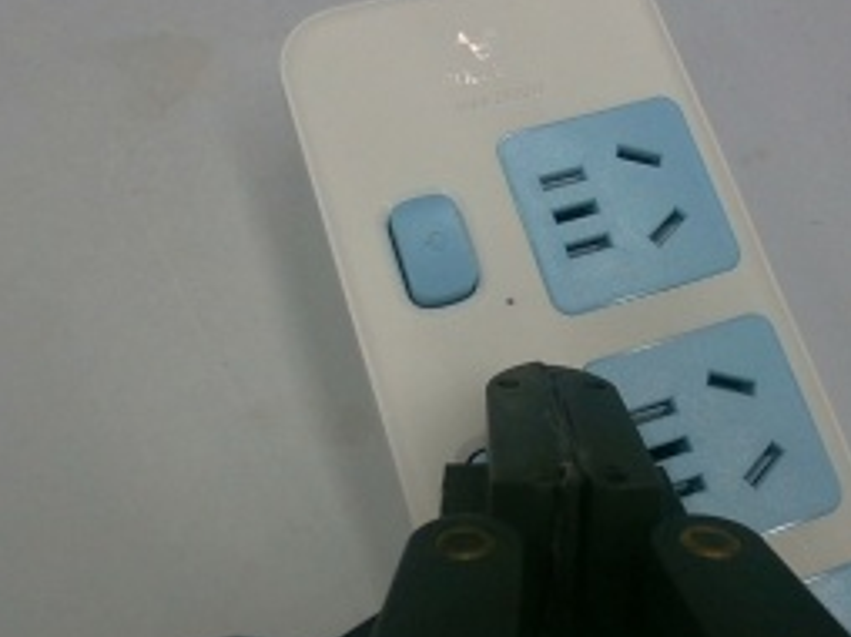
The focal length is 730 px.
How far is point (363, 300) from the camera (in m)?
0.115
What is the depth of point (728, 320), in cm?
11.8
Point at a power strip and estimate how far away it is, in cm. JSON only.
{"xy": [544, 239], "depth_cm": 11.9}
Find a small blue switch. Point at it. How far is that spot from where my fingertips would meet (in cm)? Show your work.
Where the fingertips would meet: pixel (538, 427), depth ~ 11.2 cm
Small blue switch: pixel (430, 239), depth ~ 11.7 cm
Ahead = object depth - fingertip depth = 11.7 - 11.2 = 0.5 cm
Right of the fingertips ~ -1.7 cm
Down from the fingertips ~ -3.0 cm
Total distance = sqrt(ahead**2 + right**2 + down**2) = sqrt(0.5**2 + (-1.7)**2 + (-3.0)**2) = 3.5 cm
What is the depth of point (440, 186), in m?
0.120
